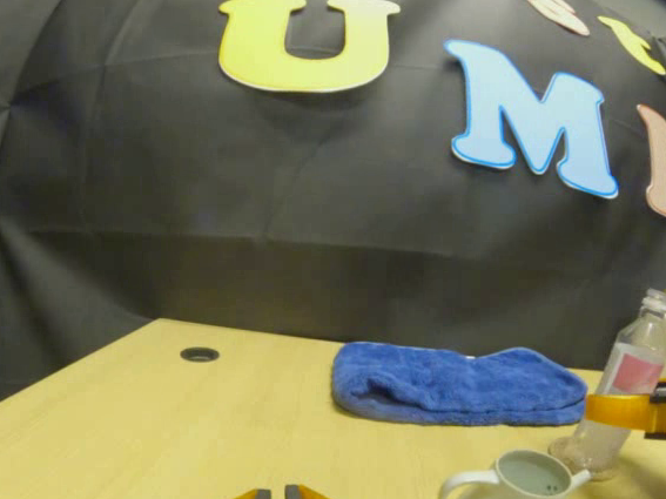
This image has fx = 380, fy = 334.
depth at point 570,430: 362 mm
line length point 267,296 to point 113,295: 300 mm
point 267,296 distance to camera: 629 mm
